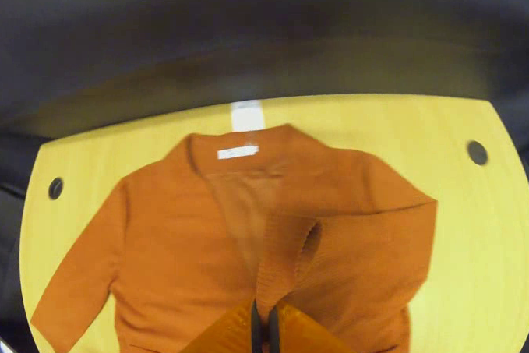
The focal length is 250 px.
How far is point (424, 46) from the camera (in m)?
0.25
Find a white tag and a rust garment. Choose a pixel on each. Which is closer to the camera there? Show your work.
White tag: pixel (237, 152), depth ≈ 38.6 cm
Rust garment: pixel (292, 199), depth ≈ 34.8 cm
Compare the depths: 34.8 < 38.6
Closer: rust garment
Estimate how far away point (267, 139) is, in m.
0.39
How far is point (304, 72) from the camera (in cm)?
34.0
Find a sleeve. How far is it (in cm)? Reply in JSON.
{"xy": [74, 296], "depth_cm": 30.6}
